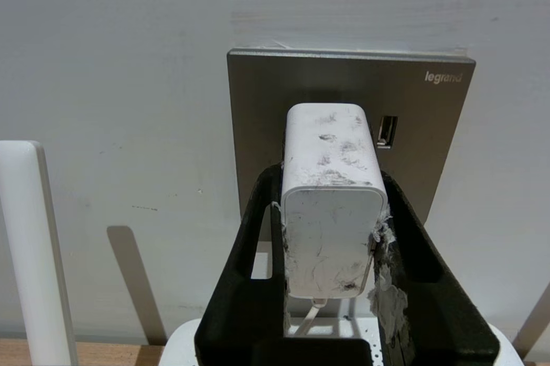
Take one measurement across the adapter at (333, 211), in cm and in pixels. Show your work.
Real size: about 3.1 cm
Endpoints: (280, 211), (387, 211)
Size in pixels = 387 - 280 = 107 px
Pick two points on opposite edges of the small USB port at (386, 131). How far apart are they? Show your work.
Real size: about 1.3 cm
Endpoints: (383, 148), (390, 115)
Size in pixels = sqrt((390 - 383)^2 + (148 - 115)^2) = 34 px
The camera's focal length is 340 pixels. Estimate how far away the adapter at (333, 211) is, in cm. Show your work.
Distance from the camera = focal length * real size / size in pixels = 340 * 3.1 / 107 = 9.9 cm
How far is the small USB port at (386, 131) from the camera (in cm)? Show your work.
Distance from the camera = focal length * real size / size in pixels = 340 * 1.3 / 34 = 13.0 cm
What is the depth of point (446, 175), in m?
0.155
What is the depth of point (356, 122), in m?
0.117
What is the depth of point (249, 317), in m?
0.070
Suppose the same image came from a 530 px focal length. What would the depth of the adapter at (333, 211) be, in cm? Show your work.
Distance from the camera = focal length * real size / size in pixels = 530 * 3.1 / 107 = 15.4 cm
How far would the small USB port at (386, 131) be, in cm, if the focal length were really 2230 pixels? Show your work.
Distance from the camera = focal length * real size / size in pixels = 2230 * 1.3 / 34 = 85.3 cm
